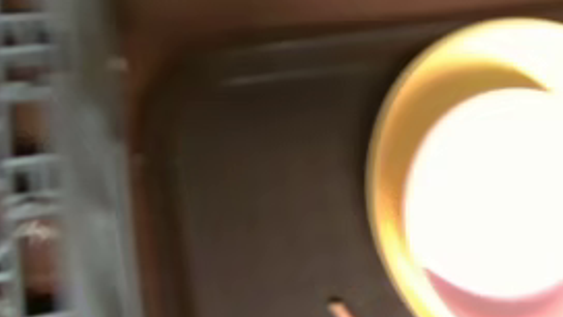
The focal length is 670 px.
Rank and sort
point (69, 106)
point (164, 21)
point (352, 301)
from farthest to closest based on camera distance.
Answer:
point (164, 21) > point (352, 301) > point (69, 106)

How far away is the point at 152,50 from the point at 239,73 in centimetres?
4.4

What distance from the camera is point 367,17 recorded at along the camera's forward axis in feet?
1.165

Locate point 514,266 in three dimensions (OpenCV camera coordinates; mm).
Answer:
(116, 54, 323)

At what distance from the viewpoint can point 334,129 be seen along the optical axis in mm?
332

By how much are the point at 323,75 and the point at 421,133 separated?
5.7 cm

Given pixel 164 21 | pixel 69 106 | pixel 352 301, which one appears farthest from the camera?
pixel 164 21

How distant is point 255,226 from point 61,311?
0.285 feet

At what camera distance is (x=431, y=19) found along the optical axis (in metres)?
0.358

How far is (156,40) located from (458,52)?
0.492 ft

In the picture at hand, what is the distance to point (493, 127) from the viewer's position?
334mm

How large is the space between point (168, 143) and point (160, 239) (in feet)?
0.146

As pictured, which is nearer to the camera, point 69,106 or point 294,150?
point 69,106

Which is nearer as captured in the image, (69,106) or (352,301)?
(69,106)

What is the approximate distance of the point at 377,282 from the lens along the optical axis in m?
0.316

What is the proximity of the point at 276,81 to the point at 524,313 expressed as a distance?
0.166 m

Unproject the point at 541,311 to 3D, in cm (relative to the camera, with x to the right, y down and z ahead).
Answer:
(12.7, 7.5, 31.6)

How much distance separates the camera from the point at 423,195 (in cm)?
32.1

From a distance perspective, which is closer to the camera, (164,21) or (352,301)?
(352,301)

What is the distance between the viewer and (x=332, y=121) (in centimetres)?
33.3

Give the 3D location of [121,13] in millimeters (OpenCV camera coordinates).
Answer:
(-77, -71, 343)

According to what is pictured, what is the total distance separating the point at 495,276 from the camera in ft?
1.048

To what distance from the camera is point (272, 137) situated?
1.078 feet
